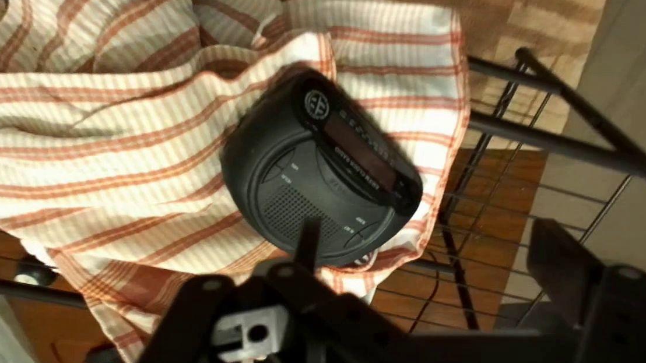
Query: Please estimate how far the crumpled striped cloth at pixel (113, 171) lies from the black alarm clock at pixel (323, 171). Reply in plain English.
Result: Between the crumpled striped cloth at pixel (113, 171) and the black alarm clock at pixel (323, 171), the distance is 12.9 cm.
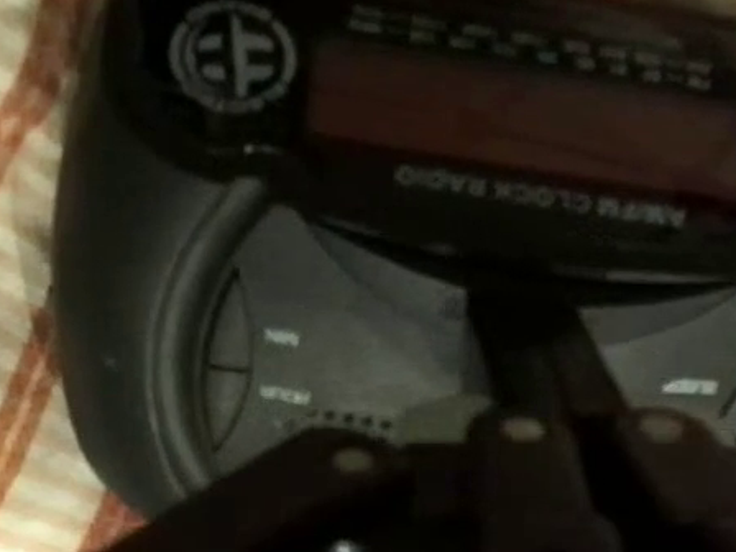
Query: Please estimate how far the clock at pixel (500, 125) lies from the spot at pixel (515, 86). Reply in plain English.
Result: Between the clock at pixel (500, 125) and the spot at pixel (515, 86), the distance is 0.8 cm.
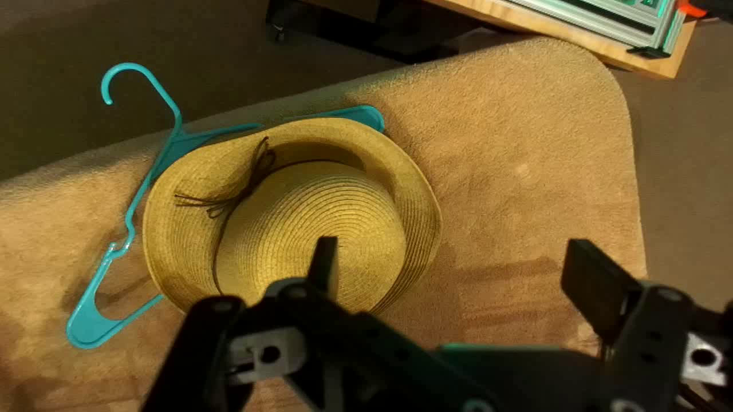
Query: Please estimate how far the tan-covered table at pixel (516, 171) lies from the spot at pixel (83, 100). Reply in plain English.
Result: Between the tan-covered table at pixel (516, 171) and the spot at pixel (83, 100), the distance is 115.8 cm.
